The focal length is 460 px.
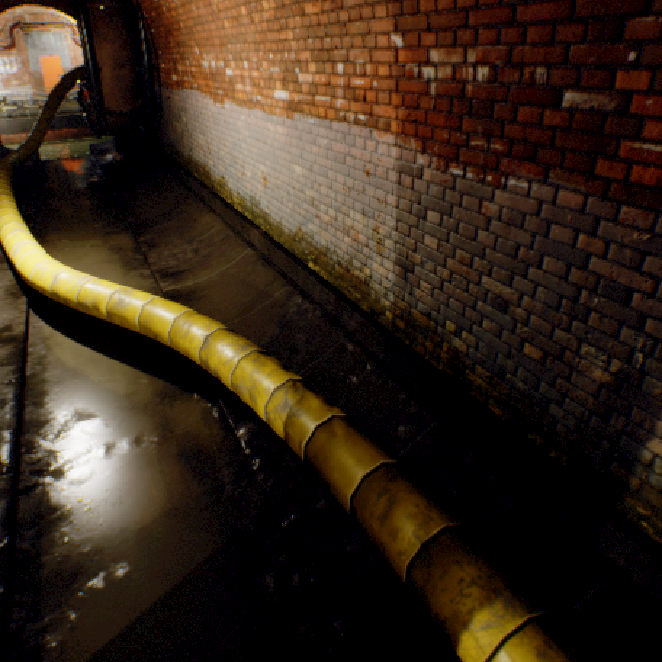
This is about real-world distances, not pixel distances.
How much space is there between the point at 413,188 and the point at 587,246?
1317mm

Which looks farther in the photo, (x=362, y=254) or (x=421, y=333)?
(x=362, y=254)

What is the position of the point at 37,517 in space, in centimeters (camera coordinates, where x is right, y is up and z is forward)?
(-212, -133, 328)

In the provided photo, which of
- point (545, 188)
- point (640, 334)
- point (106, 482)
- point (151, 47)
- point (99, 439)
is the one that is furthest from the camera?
point (151, 47)

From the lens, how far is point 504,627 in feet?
7.27

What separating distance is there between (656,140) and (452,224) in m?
1.27

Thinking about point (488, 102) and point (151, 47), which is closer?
point (488, 102)

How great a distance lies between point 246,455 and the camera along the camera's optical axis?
3711mm

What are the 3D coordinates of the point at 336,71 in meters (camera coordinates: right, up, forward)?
(0.04, 2.17, 3.70)

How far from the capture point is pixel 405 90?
10.1 ft

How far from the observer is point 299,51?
13.3 feet

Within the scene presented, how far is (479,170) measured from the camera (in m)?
2.80

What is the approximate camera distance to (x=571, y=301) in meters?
2.58

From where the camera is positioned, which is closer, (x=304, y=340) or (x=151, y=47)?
(x=304, y=340)

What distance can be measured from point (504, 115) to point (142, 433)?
361 centimetres

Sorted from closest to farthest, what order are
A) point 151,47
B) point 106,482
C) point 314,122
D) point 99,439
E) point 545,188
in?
1. point 545,188
2. point 106,482
3. point 99,439
4. point 314,122
5. point 151,47

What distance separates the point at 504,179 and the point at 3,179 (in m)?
10.0

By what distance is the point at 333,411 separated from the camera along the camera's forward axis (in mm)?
3282

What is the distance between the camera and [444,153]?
2.99 metres

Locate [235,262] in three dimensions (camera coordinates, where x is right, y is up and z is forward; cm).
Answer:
(-133, 96, 625)

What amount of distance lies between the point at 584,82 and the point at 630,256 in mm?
814

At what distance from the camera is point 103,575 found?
299 cm

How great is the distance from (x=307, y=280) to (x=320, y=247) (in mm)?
445
